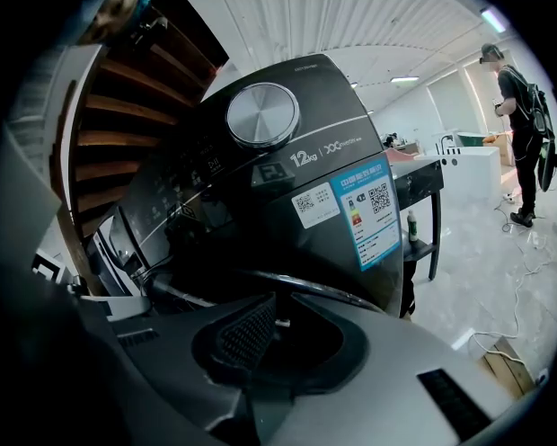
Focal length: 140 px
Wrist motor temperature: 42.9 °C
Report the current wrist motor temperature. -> The wrist motor temperature is 42.9 °C.
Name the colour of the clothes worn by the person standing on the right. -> Black
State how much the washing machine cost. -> Can't tell from the photo
I need to know if point (347, 137) is closer than 4 cm to the camera. Return JSON. -> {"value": false}
what is distance of the silver knob near (261, 113) to the camera
(in centimeters) Return JSON. -> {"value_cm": 9.5}
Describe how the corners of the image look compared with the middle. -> Dark, heavily vignetted
Tell me the depth offset from point (343, 209) to point (393, 153). (in centimeters) Return JSON. -> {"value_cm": 209.8}
For this image, determine the depth of point (294, 231). (in centimeters) Return JSON. -> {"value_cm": 13.2}
